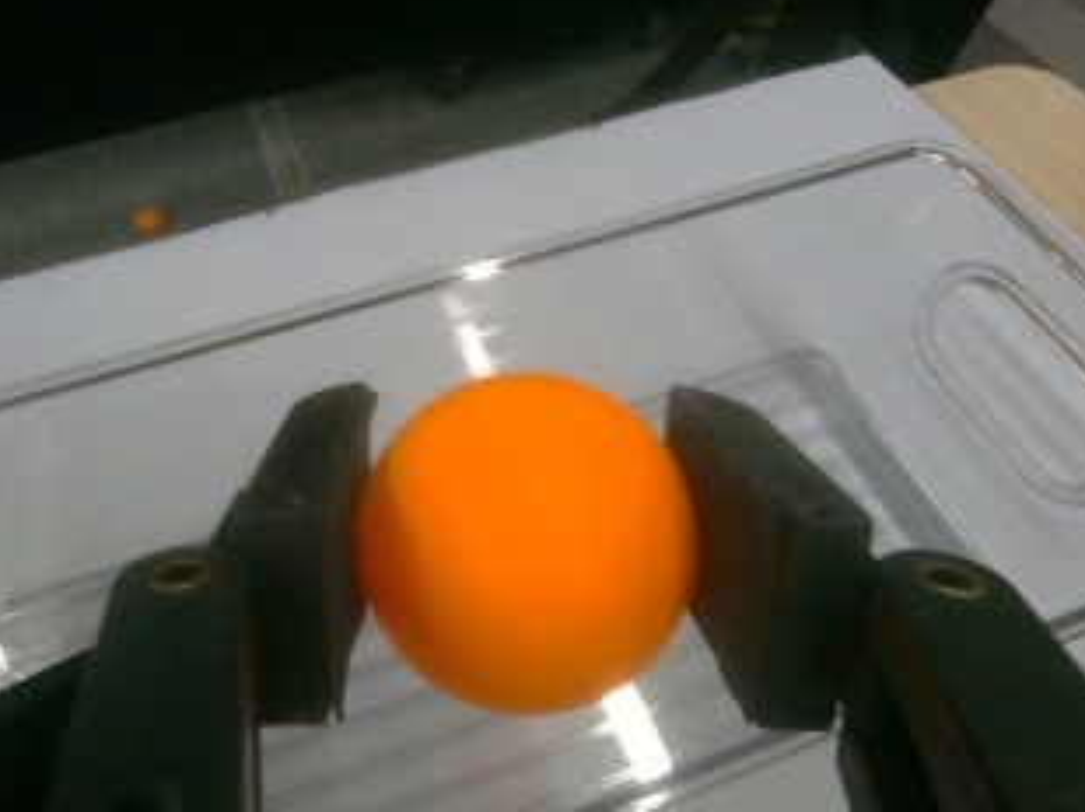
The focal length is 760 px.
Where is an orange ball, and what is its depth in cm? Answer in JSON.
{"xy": [460, 558], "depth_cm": 7.5}
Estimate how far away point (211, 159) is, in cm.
124.3
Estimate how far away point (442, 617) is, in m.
0.075
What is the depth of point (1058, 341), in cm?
15.6
